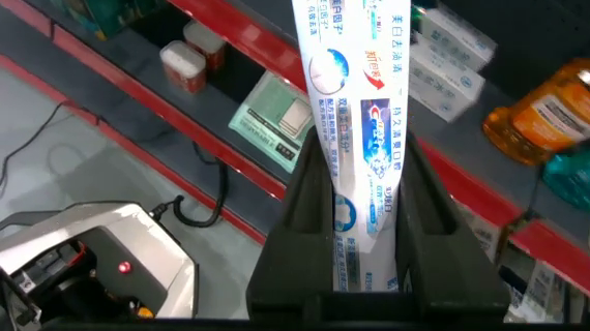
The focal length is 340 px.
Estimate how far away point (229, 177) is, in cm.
112.7
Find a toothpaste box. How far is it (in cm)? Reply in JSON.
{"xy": [447, 30], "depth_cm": 38.3}
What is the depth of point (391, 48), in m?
0.078
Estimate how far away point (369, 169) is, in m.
0.090
